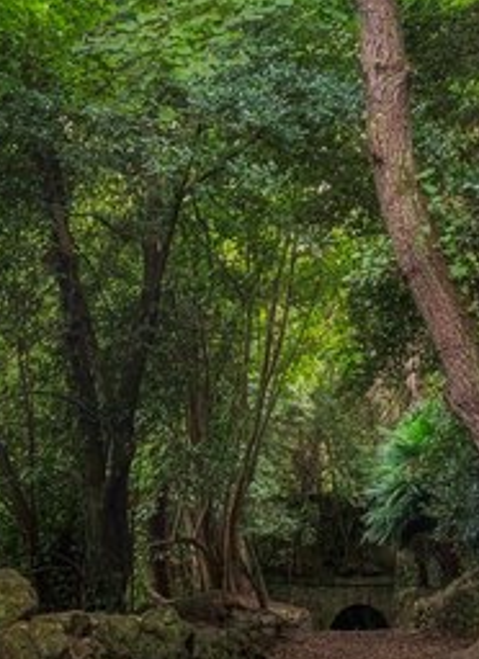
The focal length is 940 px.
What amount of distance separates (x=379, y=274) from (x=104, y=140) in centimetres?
306

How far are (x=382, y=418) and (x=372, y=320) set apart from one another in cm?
1020

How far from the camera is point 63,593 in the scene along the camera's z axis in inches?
375

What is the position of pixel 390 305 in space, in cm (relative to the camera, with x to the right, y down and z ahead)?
(177, -29, 1102)

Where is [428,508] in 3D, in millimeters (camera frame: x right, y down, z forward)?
(2725, 2511, 13825)

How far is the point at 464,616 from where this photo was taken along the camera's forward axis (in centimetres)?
1217

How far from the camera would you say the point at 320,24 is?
28.3 feet

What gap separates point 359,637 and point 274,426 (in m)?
3.88

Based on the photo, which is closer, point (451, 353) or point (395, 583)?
point (451, 353)

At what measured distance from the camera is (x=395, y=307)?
1100 cm

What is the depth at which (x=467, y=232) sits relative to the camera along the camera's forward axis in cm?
828

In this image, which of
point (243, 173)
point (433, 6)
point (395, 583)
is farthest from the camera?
point (395, 583)

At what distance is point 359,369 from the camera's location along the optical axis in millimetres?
12055

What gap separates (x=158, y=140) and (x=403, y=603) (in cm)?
1282

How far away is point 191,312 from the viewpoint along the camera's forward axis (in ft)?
33.0

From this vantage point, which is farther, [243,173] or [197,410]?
[197,410]

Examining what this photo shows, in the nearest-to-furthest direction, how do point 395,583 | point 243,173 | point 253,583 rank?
point 243,173 → point 253,583 → point 395,583

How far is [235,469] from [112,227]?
12.8ft

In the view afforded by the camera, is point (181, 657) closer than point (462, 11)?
Yes

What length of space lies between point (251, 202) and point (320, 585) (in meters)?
12.4

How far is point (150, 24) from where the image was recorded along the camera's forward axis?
19.4 feet

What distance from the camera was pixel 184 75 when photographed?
653cm

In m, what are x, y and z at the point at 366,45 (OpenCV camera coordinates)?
(1.08, -2.42, 7.74)
